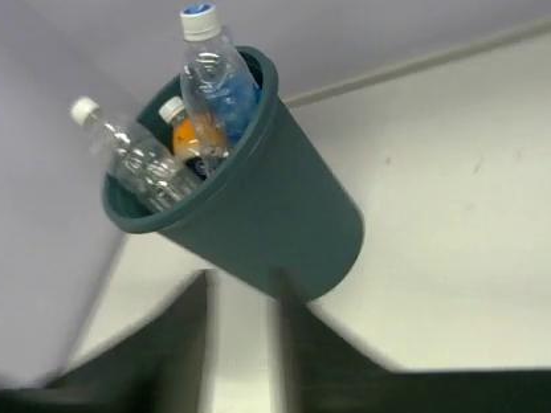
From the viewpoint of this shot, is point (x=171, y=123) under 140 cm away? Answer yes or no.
yes
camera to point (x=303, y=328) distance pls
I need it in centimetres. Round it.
10 cm
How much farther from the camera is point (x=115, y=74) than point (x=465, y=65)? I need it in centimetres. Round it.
31 cm
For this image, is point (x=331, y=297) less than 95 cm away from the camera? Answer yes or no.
yes
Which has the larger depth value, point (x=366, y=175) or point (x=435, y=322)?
point (x=366, y=175)
